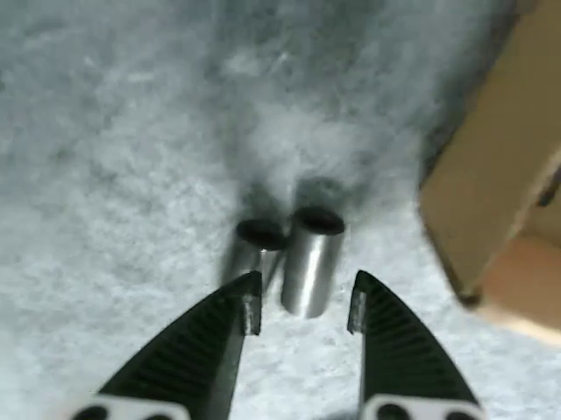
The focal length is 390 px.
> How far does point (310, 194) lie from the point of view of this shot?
12.9 cm
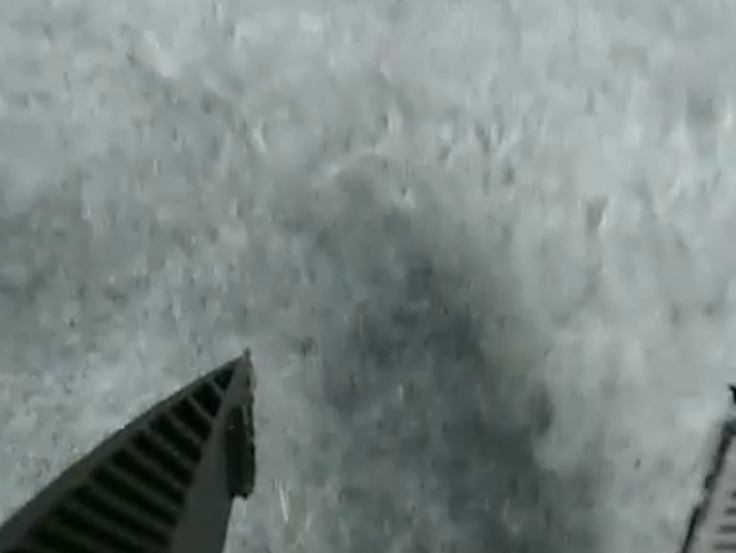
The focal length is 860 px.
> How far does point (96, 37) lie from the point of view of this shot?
22.2 cm
